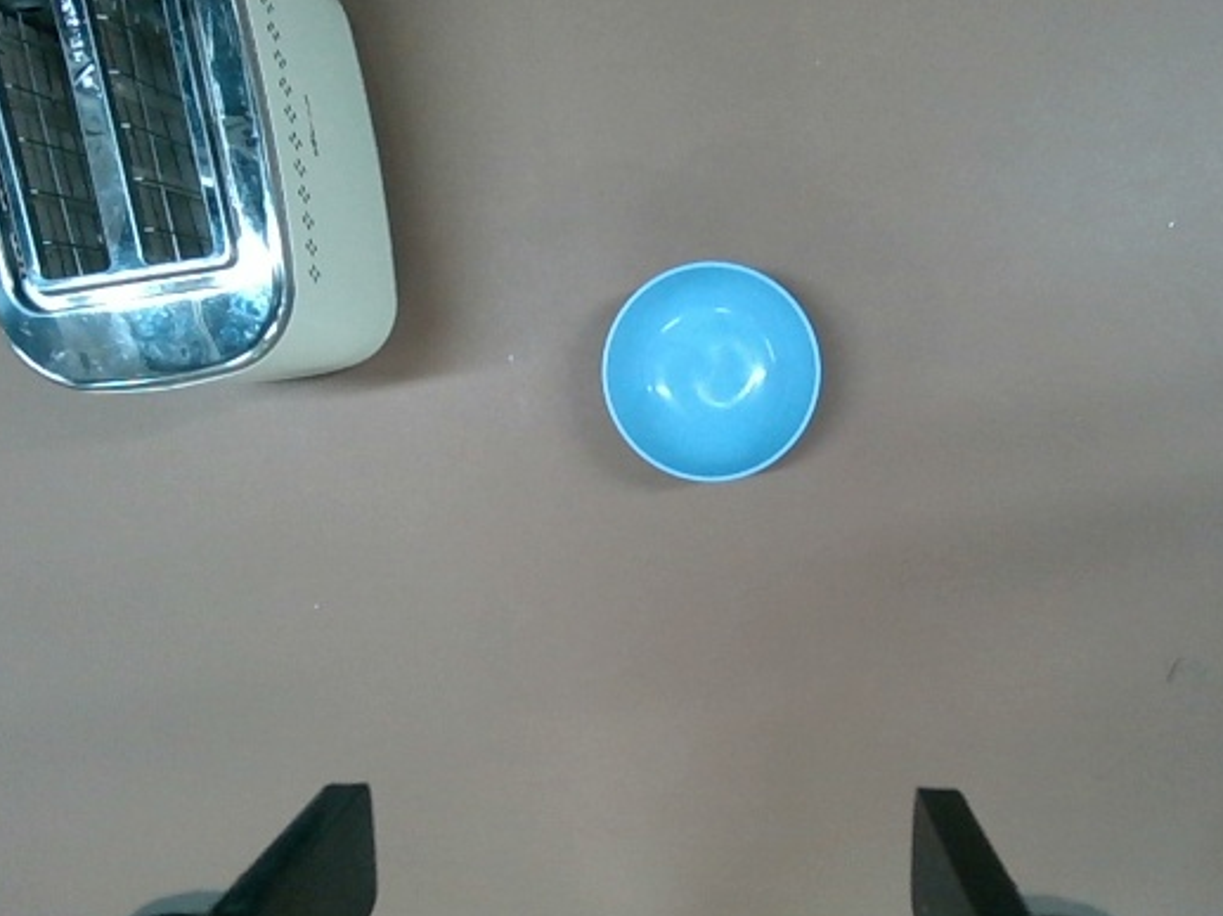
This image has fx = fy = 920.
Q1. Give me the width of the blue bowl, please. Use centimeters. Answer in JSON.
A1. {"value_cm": 14.2}

